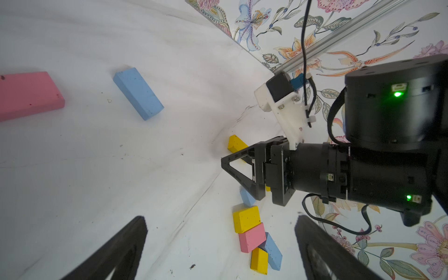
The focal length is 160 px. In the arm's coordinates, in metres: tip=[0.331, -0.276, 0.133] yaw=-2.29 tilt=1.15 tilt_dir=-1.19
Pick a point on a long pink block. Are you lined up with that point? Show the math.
Long pink block: pixel (252, 237)
Where the gripper would land if it went straight down: (142, 225)
Error right in the picture ≈ 0.184 m
Error up in the picture ≈ -0.019 m
Picture right, in the arm's axes = (cos(yaw), sin(yaw)) = (cos(-2.29), sin(-2.29)) = (-0.659, -0.752)
Picture up, in the arm's axes = (-sin(yaw), cos(yaw)) = (0.752, -0.659)
Move = error right × picture right + error up × picture up = 0.184 × (-0.659, -0.752) + (-0.019) × (0.752, -0.659) = (-0.136, -0.126) m
Target = tip + move = (0.331, -0.276) + (-0.136, -0.126) = (0.195, -0.402) m
Distance to move = √((-0.136)² + (-0.126)²) = 0.185 m
Lined up (within 0.02 m)? 0.185 ≥ 0.02, so no
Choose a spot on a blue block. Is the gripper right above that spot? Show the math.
Blue block: pixel (134, 88)
Where the gripper would land if it went straight down: (142, 225)
Error right in the picture ≈ -0.048 m
Error up in the picture ≈ 0.143 m
Picture right, in the arm's axes = (cos(yaw), sin(yaw)) = (cos(-2.29), sin(-2.29)) = (-0.659, -0.752)
Picture up, in the arm's axes = (-sin(yaw), cos(yaw)) = (0.752, -0.659)
Move = error right × picture right + error up × picture up = -0.048 × (-0.659, -0.752) + 0.143 × (0.752, -0.659) = (0.139, -0.058) m
Target = tip + move = (0.331, -0.276) + (0.139, -0.058) = (0.470, -0.334) m
Distance to move = √(0.139² + (-0.058)²) = 0.151 m
Lined up (within 0.02 m)? 0.151 ≥ 0.02, so no
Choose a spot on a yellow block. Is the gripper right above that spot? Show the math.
Yellow block: pixel (246, 218)
Where the gripper would land if it went straight down: (142, 225)
Error right in the picture ≈ 0.167 m
Error up in the picture ≈ 0.009 m
Picture right, in the arm's axes = (cos(yaw), sin(yaw)) = (cos(-2.29), sin(-2.29)) = (-0.659, -0.752)
Picture up, in the arm's axes = (-sin(yaw), cos(yaw)) = (0.752, -0.659)
Move = error right × picture right + error up × picture up = 0.167 × (-0.659, -0.752) + 0.009 × (0.752, -0.659) = (-0.103, -0.132) m
Target = tip + move = (0.331, -0.276) + (-0.103, -0.132) = (0.228, -0.408) m
Distance to move = √((-0.103)² + (-0.132)²) = 0.167 m
Lined up (within 0.02 m)? 0.167 ≥ 0.02, so no
